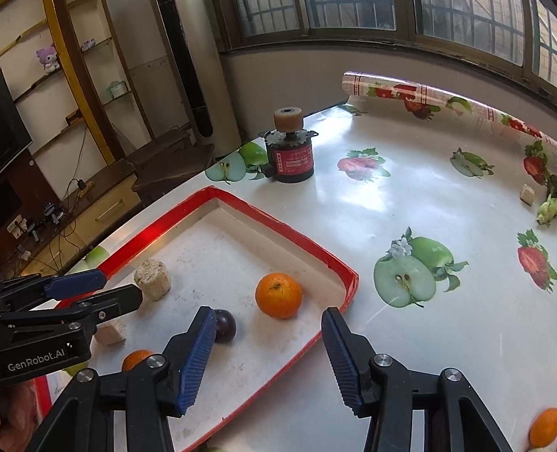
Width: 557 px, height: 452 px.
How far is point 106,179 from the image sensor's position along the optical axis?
148.7cm

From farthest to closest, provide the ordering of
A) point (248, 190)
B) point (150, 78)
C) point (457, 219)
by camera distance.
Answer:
point (150, 78), point (248, 190), point (457, 219)

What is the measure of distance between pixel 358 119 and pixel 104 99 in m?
1.86

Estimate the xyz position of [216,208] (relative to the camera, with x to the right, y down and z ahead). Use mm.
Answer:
(-74, -22, 300)

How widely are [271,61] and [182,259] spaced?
66.07 inches

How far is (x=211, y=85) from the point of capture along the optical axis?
1597 millimetres

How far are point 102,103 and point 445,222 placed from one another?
2.07m

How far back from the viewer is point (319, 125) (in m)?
0.43

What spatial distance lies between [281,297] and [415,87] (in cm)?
41.1

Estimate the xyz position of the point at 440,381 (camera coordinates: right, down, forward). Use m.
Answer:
(0.057, 0.051, 0.060)

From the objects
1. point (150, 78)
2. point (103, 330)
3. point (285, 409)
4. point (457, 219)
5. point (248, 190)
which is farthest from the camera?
point (150, 78)

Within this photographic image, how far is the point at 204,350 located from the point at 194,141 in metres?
2.03

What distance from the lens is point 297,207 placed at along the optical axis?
285 millimetres

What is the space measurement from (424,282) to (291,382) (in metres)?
0.14

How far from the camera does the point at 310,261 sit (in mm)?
216

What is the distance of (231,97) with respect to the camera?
6.369 ft

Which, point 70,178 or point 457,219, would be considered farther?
point 70,178

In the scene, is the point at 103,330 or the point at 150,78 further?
the point at 150,78

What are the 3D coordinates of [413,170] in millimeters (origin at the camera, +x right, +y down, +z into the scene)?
(187, -80, 308)

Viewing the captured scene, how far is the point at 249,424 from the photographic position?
132 mm

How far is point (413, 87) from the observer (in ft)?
1.12

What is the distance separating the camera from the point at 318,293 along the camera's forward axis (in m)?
0.20

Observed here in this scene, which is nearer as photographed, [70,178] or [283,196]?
[283,196]
